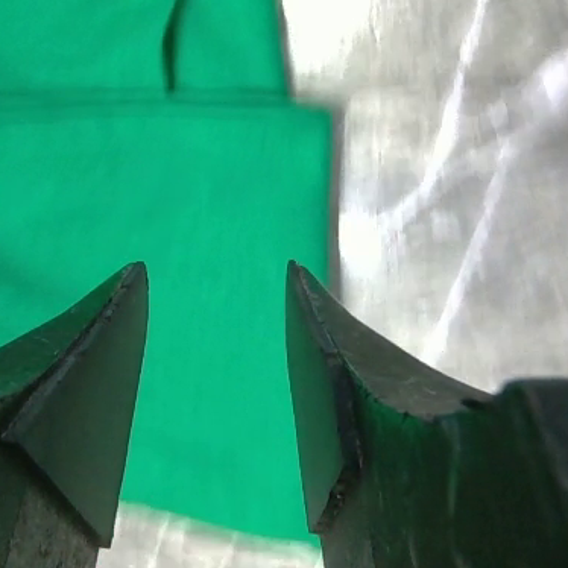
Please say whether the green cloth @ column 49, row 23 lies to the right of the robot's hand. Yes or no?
No
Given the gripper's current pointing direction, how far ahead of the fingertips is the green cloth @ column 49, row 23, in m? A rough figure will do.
0.12 metres
